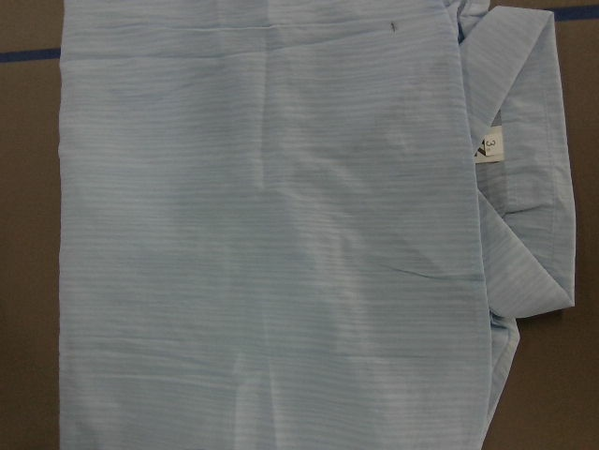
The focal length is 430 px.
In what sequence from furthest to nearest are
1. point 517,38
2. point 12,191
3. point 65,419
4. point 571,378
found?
point 12,191, point 65,419, point 517,38, point 571,378

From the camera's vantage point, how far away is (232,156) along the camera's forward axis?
34.1 centimetres

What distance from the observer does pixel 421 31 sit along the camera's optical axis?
1.027ft

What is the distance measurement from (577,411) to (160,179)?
34.0 cm

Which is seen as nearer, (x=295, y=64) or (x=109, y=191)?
(x=295, y=64)

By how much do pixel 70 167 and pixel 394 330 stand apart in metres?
0.299

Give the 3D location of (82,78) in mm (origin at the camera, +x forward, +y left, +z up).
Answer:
(375, 189, 126)

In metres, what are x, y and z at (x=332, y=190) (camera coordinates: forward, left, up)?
(0.323, -0.024, 0.024)

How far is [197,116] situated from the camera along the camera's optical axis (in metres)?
0.350

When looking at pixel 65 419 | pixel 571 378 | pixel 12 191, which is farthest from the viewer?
pixel 12 191

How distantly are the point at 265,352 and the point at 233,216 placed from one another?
106mm

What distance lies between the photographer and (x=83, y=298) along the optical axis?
0.356m

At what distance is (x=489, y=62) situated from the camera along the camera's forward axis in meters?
0.307

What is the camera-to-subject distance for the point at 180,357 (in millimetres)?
335

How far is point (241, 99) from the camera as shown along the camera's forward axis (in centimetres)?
34.0

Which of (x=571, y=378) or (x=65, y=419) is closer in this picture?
(x=571, y=378)

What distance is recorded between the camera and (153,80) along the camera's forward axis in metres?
0.360

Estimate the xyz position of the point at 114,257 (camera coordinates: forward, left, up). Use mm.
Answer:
(355, 153, -28)

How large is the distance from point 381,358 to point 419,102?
18.4 centimetres

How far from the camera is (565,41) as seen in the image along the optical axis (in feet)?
0.979

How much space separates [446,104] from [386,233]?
0.332ft

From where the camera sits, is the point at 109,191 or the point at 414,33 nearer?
the point at 414,33

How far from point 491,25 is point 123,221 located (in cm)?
31.9
